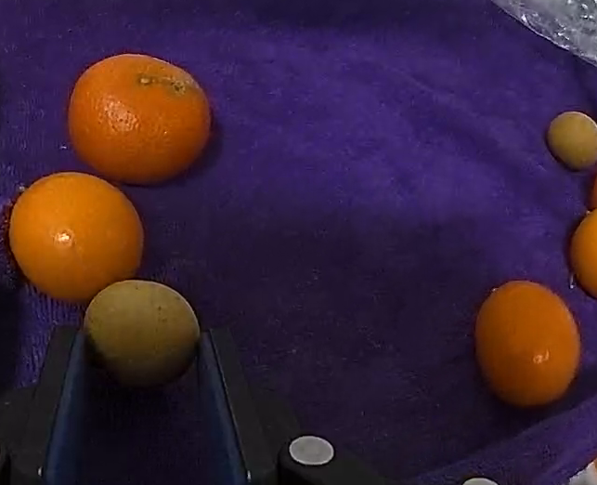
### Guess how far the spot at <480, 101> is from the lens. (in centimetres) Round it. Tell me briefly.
Around 26 cm.

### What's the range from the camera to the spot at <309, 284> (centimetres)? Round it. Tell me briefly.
About 16 cm from the camera.

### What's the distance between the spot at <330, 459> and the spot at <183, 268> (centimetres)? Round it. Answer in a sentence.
That's roughly 8 cm.

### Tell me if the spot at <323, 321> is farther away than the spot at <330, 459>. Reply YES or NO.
YES

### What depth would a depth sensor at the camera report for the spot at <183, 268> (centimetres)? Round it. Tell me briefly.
Roughly 15 cm.

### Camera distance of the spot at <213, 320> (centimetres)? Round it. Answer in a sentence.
It's roughly 15 cm from the lens.

